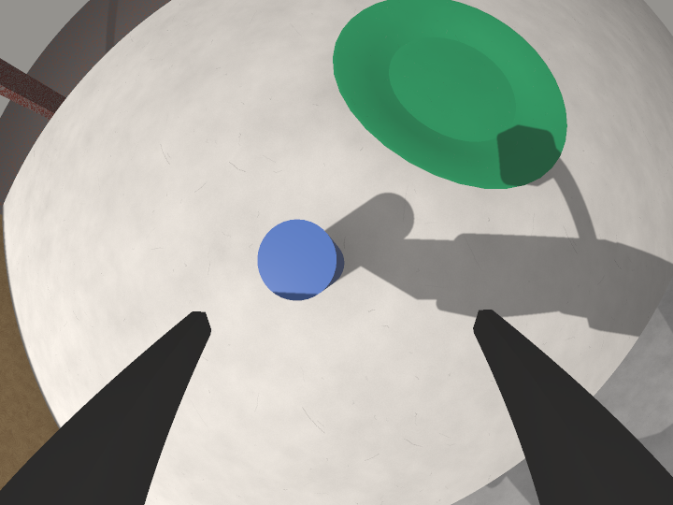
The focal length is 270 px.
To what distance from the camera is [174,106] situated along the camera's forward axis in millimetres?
190

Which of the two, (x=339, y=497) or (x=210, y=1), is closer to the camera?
(x=339, y=497)

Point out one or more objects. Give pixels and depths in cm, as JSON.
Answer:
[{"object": "plate", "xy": [451, 92], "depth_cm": 16.9}, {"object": "cylinder", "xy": [299, 260], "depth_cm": 10.2}]

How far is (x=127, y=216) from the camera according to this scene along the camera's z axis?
0.187 metres

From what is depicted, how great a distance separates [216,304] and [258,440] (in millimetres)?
110

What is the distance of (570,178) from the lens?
16.2 cm

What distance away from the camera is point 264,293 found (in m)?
0.174

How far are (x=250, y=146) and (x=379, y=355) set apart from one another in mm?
170

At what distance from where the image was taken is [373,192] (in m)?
0.173

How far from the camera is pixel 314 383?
16.9cm

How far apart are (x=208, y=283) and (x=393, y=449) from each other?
181 mm

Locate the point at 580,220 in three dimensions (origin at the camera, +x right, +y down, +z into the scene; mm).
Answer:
(201, -27, 160)

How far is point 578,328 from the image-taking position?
155mm

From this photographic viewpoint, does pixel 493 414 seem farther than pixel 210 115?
No

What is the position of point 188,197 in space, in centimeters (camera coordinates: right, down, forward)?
(-11.2, -4.1, 18.2)

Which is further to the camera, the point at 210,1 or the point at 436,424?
the point at 210,1

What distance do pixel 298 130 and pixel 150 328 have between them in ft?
0.635

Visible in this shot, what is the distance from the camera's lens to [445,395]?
16.2 cm
